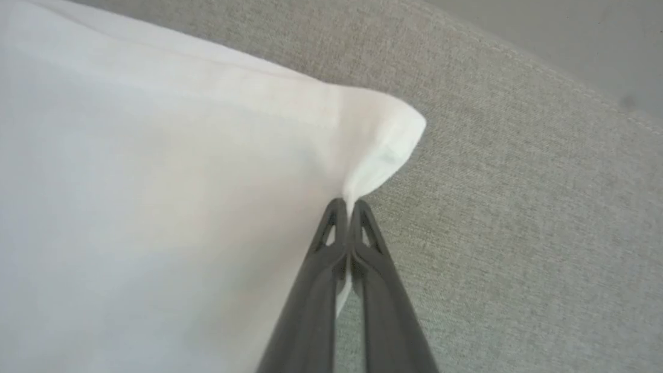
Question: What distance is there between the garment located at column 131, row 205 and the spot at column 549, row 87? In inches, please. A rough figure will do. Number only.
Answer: 7

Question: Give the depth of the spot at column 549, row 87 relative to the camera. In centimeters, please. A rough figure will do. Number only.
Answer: 13

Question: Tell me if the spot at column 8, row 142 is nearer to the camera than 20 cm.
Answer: Yep.

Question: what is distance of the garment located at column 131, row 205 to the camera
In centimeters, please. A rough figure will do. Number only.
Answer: 11

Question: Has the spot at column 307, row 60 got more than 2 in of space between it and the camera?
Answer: Yep.

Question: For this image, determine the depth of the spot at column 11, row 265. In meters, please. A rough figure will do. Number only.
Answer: 0.10

